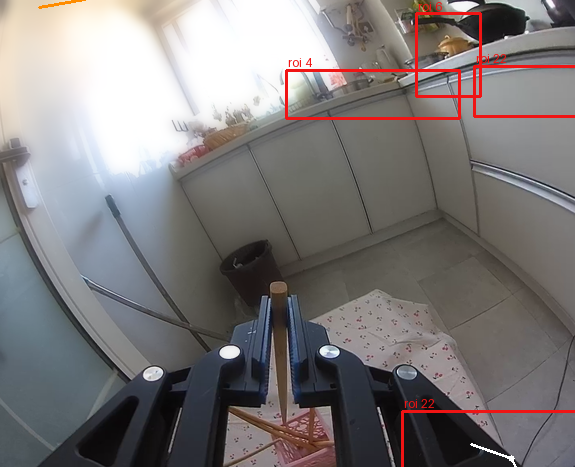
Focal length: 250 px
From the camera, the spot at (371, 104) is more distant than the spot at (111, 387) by 65 cm.
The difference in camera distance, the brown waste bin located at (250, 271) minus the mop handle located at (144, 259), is 37 cm.
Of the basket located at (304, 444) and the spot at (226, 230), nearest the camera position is the basket located at (304, 444).
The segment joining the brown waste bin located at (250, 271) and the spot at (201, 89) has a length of 147 cm.
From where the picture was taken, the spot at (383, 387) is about 6 cm away.
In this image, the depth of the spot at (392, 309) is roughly 51 cm.
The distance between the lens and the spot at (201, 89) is 158 cm.
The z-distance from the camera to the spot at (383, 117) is 102 cm.
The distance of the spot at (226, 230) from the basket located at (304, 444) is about 111 cm.
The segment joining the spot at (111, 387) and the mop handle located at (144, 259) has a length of 39 cm.
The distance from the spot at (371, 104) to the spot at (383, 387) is 120 cm.
